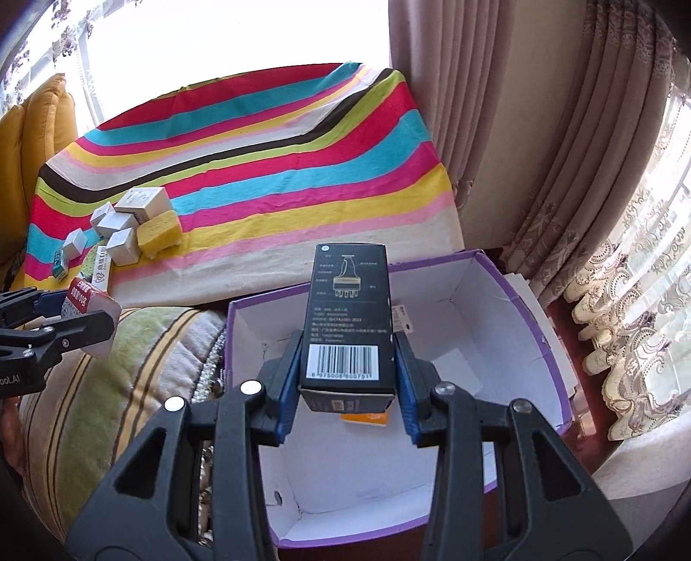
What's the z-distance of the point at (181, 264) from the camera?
about 11 in

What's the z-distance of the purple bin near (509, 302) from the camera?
about 10 in

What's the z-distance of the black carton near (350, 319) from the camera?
about 4 in

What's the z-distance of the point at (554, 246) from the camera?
about 27 in

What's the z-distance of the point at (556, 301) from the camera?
about 34 in

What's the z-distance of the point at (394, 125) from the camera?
about 15 in

